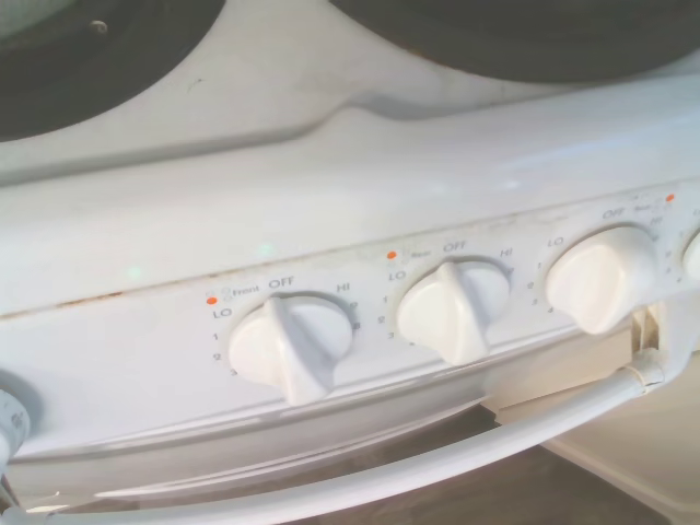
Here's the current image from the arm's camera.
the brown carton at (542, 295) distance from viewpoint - No brown carton in this image.
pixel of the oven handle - (438, 463)
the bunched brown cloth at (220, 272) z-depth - No bunched brown cloth visible.
